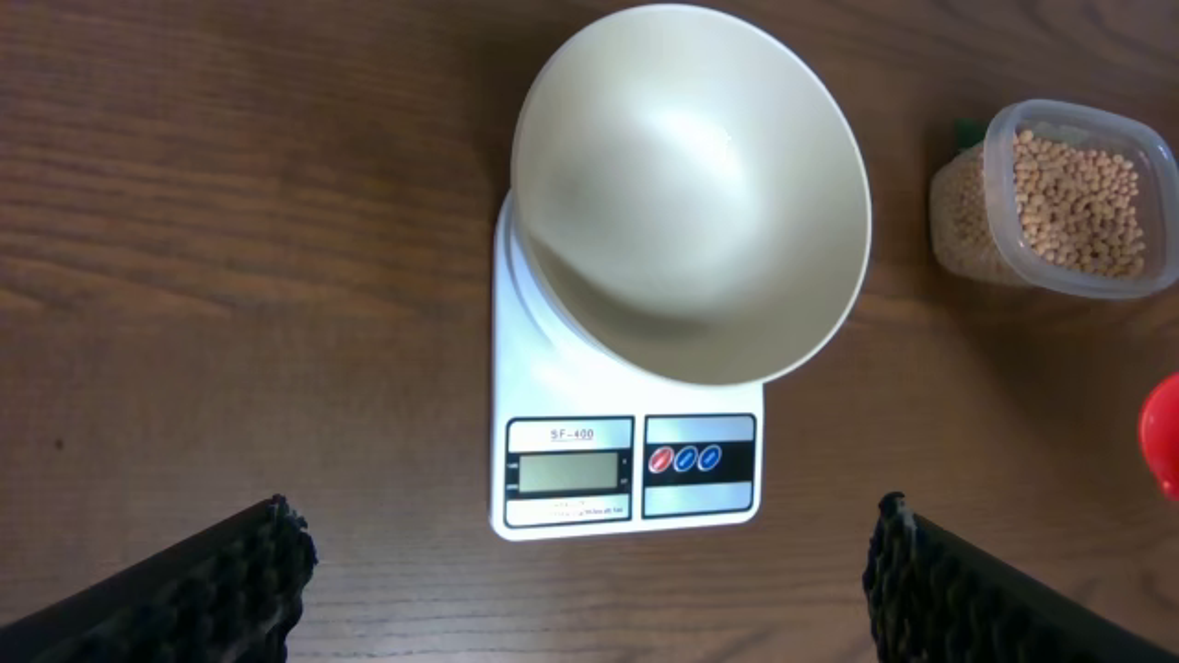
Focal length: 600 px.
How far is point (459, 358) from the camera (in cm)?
31.3
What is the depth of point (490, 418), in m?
0.299
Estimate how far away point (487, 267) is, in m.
0.323
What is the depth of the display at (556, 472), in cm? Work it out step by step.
Actual size ≈ 5.1 cm
Endpoints: (519, 474), (617, 469)
Apparent size = √((617 − 519)² + (474 − 469)²) = 98 px
Distance from the camera = focal length × actual size ÷ apparent size = 600 × 5.1 ÷ 98 = 31.2 cm
